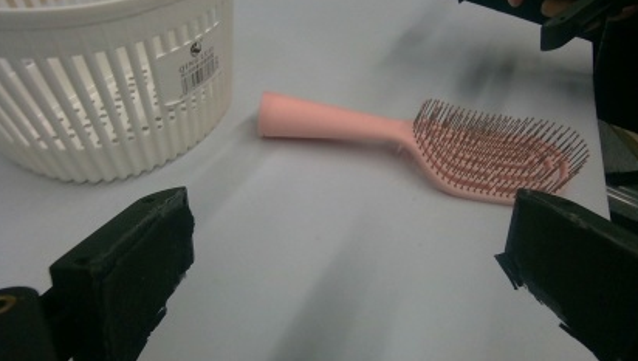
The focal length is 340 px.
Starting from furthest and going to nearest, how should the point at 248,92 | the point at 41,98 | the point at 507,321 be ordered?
the point at 248,92
the point at 507,321
the point at 41,98

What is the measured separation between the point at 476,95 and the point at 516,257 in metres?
0.27

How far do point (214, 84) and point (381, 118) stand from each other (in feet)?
0.37

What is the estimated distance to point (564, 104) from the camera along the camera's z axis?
1.093 feet

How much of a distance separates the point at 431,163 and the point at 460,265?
7.1cm

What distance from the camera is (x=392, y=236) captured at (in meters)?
0.20

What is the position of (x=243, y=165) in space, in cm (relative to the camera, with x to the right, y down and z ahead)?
(-4.9, -1.0, 22.2)

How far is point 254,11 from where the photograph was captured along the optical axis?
365 mm

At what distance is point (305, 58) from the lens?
12.56 inches

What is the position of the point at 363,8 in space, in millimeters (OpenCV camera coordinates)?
(54, -211, 409)

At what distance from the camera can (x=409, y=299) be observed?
178 mm

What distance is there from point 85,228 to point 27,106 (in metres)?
0.07

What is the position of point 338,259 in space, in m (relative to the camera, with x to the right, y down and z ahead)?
(0.011, 0.044, 0.188)

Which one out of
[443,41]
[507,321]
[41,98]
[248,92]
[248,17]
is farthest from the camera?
[443,41]

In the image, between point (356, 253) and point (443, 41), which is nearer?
point (356, 253)

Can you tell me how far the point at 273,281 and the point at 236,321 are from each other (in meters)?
0.03

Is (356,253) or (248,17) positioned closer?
(356,253)

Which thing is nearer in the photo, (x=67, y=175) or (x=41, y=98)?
(x=41, y=98)

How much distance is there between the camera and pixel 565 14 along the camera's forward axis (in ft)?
0.74

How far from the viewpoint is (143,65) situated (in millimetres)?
164

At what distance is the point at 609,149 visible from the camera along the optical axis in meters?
1.37

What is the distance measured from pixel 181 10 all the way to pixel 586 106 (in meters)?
0.38

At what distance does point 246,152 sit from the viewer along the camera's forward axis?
229 millimetres
